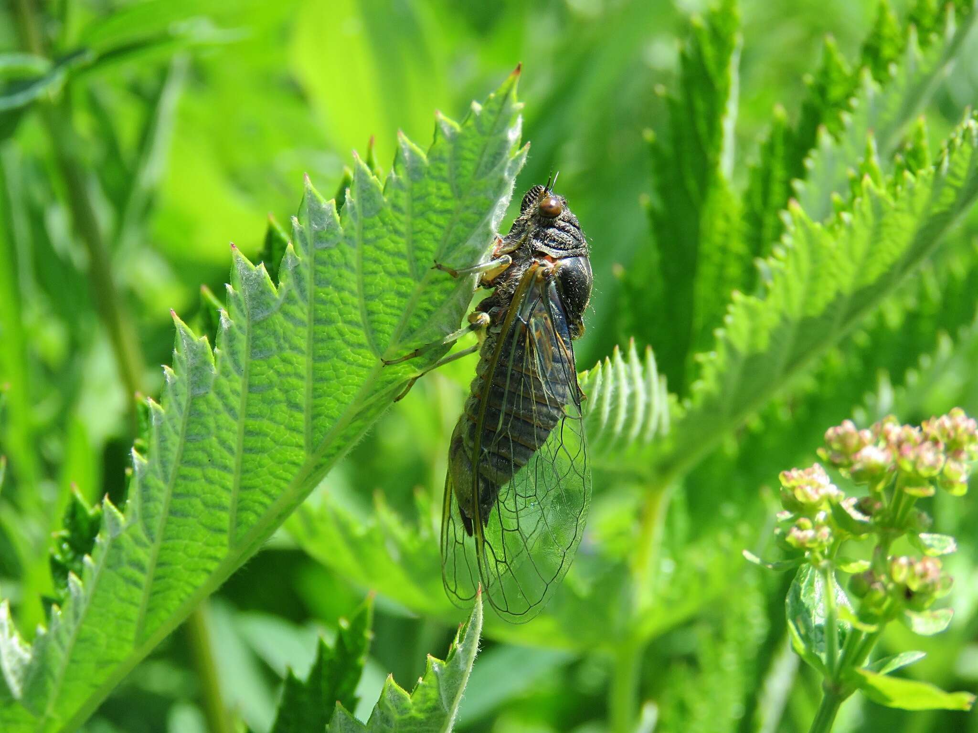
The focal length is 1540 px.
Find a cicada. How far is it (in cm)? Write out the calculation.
Position in the image: (521, 419)
Edges: (502, 615), (548, 185)
Apparent size = √((548 - 502)² + (615 - 185)²) = 432 px
True size ≈ 2.9 cm
Distance = focal length × true size / apparent size = 1540 × 2.9 / 432 = 10.3 cm
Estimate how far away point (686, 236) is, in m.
0.100
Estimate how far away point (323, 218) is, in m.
0.079
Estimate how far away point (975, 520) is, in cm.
12.6
